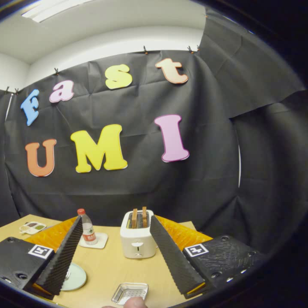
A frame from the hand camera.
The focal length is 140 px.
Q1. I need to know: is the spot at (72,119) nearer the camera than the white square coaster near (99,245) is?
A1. No.

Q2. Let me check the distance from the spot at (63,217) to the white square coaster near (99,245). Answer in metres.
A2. Roughly 0.513 metres.

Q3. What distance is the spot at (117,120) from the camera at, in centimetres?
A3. The depth is 80.4 centimetres.

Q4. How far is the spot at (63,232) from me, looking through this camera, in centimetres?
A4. Close to 8.1 centimetres.

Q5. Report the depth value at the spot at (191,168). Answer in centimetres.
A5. Roughly 80.6 centimetres.

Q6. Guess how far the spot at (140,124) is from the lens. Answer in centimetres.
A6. Looks like 80.5 centimetres.

